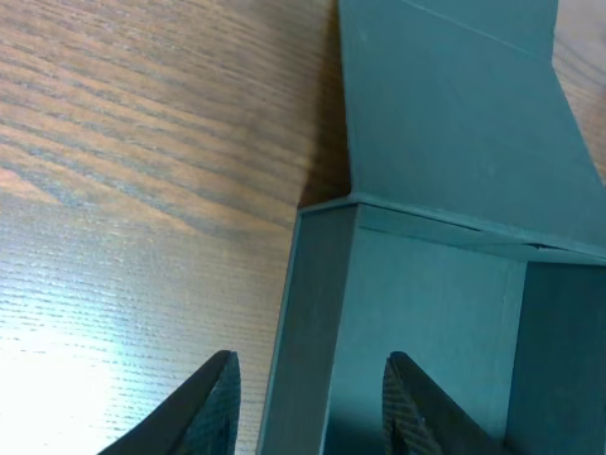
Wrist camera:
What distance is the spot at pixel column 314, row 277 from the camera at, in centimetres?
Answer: The camera is separated from the spot at pixel column 314, row 277 by 22.7 cm.
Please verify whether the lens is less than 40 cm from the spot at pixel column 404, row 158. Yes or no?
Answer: Yes.
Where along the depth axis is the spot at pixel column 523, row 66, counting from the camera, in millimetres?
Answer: The depth of the spot at pixel column 523, row 66 is 311 mm.
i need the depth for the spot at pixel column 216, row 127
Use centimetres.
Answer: The range from the camera to the spot at pixel column 216, row 127 is 25.1 cm.
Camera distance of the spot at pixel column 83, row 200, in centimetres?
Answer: The z-distance from the camera to the spot at pixel column 83, row 200 is 22.7 cm.
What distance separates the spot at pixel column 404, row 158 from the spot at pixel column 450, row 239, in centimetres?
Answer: A straight line from the spot at pixel column 404, row 158 to the spot at pixel column 450, row 239 would be 8.3 cm long.
